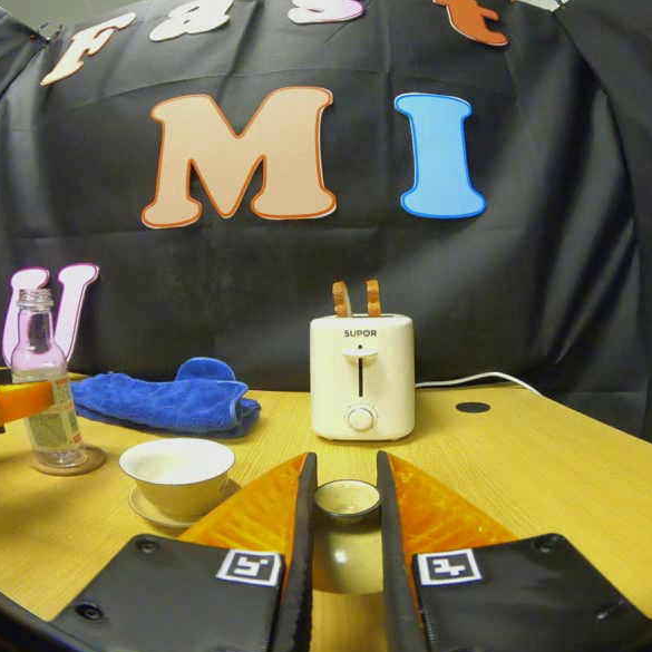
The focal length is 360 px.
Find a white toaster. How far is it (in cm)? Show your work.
Location: (363, 344)
Edge pixels: (310, 377), (414, 377)
Apparent span = 414 - 310 = 104 px
Real span ≈ 12.4 cm
Depth = focal length * real span / apparent span = 360 * 12.4 / 104 = 42.9 cm
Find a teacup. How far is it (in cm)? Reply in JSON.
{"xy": [179, 467], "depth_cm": 23.7}
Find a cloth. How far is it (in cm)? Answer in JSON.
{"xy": [195, 406], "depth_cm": 42.6}
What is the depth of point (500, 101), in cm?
62.4
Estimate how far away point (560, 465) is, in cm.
29.3
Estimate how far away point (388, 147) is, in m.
0.62
